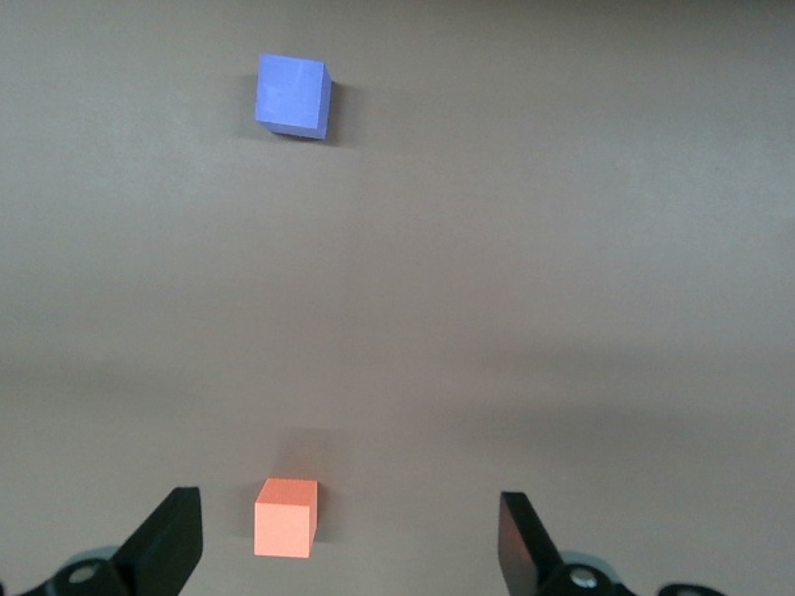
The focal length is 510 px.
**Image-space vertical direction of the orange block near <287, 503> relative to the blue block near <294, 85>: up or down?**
down

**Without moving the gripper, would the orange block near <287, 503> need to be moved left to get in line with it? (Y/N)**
N

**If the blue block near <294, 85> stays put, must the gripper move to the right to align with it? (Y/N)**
N

